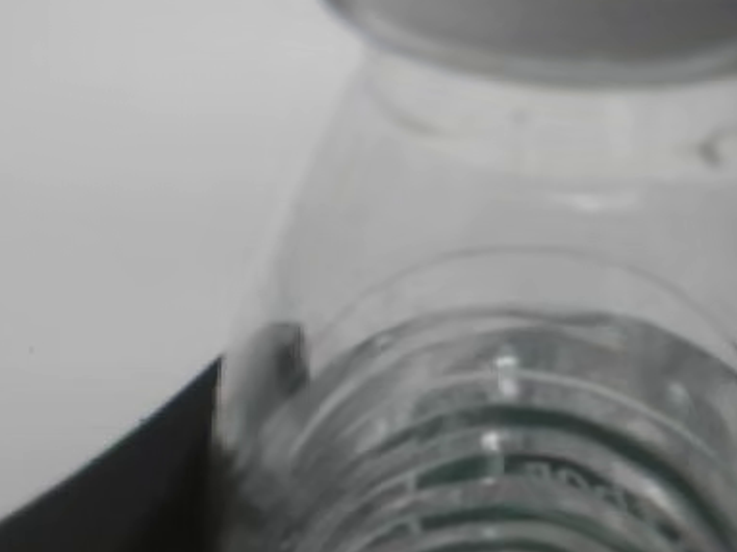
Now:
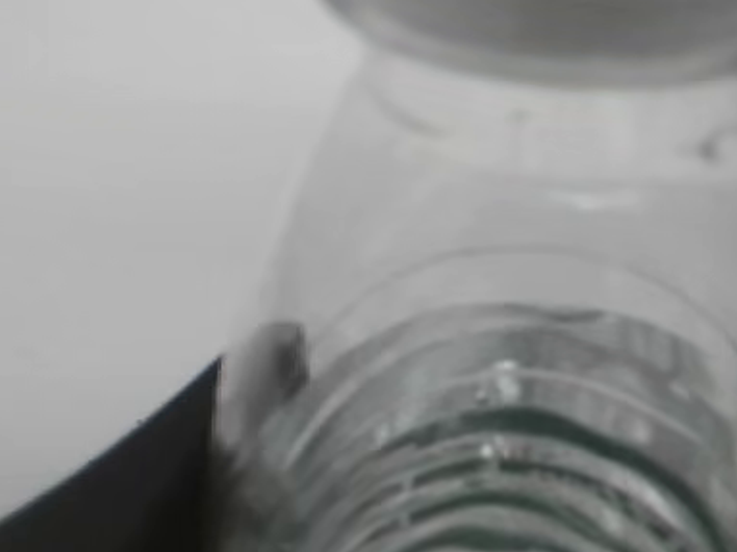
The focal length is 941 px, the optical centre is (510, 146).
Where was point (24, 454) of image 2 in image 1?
[20, 451]
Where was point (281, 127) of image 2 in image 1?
[282, 126]
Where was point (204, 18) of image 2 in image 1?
[205, 17]
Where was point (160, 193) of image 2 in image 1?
[160, 191]
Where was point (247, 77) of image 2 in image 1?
[247, 76]
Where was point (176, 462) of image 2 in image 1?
on the gripper
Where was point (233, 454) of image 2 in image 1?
on the gripper
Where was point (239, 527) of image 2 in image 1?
on the gripper
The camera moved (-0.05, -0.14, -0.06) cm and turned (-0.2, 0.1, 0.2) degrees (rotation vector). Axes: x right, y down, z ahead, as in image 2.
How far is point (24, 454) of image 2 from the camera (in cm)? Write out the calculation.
Match in image 1: (20, 451)
Lens distortion: small
Without the rotation = (20, 451) rotated by (0.2, -0.1, -0.2) degrees = (20, 449)
Shift in y = 449 - 454 = -5 px, too small to triangulate
Estimated depth ~ 21.2 cm
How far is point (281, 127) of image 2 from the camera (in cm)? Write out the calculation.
Match in image 1: (282, 126)
Lens distortion: small
Without the rotation = (282, 126) rotated by (0.2, -0.1, -0.2) degrees = (280, 124)
Shift in y = 124 - 127 = -3 px, too small to triangulate
Estimated depth ~ 34.7 cm
